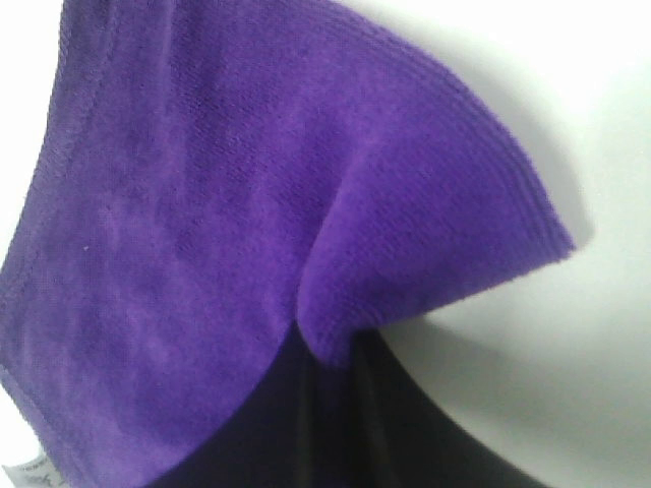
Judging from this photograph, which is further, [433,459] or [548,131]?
[548,131]

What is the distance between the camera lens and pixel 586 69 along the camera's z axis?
86mm

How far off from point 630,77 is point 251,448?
3.21 inches

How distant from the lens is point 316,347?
10.3cm

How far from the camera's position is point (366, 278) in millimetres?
105

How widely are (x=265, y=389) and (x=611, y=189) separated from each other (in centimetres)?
6.7

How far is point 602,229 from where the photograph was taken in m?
0.09

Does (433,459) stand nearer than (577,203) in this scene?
Yes

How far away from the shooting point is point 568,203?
0.291ft

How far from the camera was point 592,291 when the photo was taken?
0.287 feet

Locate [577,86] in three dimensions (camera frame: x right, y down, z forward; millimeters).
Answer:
(43, -24, 87)

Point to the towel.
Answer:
[203, 203]

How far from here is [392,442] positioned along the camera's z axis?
0.07 metres

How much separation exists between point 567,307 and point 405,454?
0.136 ft

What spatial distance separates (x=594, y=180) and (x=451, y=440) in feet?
0.16

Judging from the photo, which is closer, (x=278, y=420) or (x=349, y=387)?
(x=278, y=420)

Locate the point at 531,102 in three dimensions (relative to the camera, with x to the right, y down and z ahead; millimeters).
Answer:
(36, -22, 91)

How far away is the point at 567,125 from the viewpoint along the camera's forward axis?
88 mm
